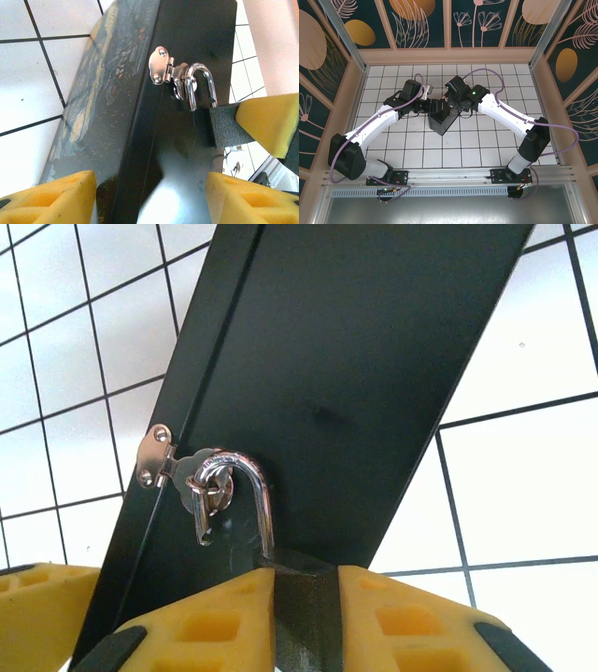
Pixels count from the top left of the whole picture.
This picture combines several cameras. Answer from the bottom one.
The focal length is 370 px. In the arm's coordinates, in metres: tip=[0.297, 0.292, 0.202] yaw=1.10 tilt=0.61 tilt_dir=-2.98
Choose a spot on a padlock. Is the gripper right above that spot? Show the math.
Padlock: pixel (304, 593)
Spot straight below the gripper: (307, 588)
Offset right in the picture ≈ 0.002 m
Offset up in the picture ≈ 0.001 m
Picture right, in the arm's axes = (cos(yaw), sin(yaw)) = (cos(1.10), sin(1.10)) = (0.454, 0.891)
Picture up, in the arm's axes = (-sin(yaw), cos(yaw)) = (-0.891, 0.454)
Move = offset right · picture right + offset up · picture up = 0.002 · (0.454, 0.891) + 0.001 · (-0.891, 0.454) = (0.000, 0.002) m
New position = tip + move = (0.297, 0.292) + (0.000, 0.002) = (0.297, 0.294) m
Distance to move = √(0.000² + 0.002²) = 0.002 m
Lined up (within 0.02 m)? 0.002 < 0.02, so yes
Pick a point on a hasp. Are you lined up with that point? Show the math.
Hasp: pixel (160, 458)
Spot straight below the gripper: (307, 588)
Offset right in the picture ≈ -0.060 m
Offset up in the picture ≈ 0.034 m
Picture right, in the arm's axes = (cos(yaw), sin(yaw)) = (cos(1.10), sin(1.10)) = (0.454, 0.891)
Picture up, in the arm's axes = (-sin(yaw), cos(yaw)) = (-0.891, 0.454)
Move = offset right · picture right + offset up · picture up = -0.060 · (0.454, 0.891) + 0.034 · (-0.891, 0.454) = (-0.058, -0.038) m
New position = tip + move = (0.297, 0.292) + (-0.058, -0.038) = (0.239, 0.254) m
Distance to move = √((-0.058)² + (-0.038)²) = 0.069 m
Lined up (within 0.02 m)? 0.069 ≥ 0.02, so no
